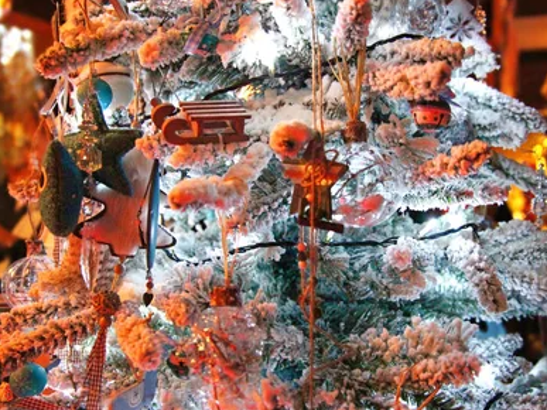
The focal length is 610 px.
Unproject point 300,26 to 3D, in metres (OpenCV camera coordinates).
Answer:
(0.03, -0.22, 0.74)

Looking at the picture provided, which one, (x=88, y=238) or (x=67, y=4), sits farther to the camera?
(x=67, y=4)

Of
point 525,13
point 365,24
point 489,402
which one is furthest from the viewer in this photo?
point 525,13

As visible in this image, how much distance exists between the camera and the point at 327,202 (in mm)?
631

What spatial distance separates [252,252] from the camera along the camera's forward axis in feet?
2.74

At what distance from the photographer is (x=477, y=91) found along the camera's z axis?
850 millimetres

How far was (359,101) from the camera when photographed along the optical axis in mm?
679

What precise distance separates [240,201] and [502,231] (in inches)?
19.1

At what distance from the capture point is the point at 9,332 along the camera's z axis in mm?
725

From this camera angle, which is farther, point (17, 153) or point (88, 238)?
point (17, 153)

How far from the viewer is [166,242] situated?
779mm

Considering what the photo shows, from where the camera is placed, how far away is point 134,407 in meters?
0.69

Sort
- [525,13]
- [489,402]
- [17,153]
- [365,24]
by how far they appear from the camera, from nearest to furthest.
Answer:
[365,24] → [489,402] → [17,153] → [525,13]

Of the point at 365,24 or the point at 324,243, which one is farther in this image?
the point at 324,243

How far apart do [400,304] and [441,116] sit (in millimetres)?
317

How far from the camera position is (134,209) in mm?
699

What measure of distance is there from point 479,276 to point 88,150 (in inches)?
18.6

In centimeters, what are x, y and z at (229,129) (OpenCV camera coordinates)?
(-4, -8, 63)

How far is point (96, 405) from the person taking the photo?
2.24 feet

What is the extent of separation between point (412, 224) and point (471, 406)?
0.30m

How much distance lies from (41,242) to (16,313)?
247 mm

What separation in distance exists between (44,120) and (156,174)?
29 cm

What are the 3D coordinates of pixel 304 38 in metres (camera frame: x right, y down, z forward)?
(0.04, -0.21, 0.77)
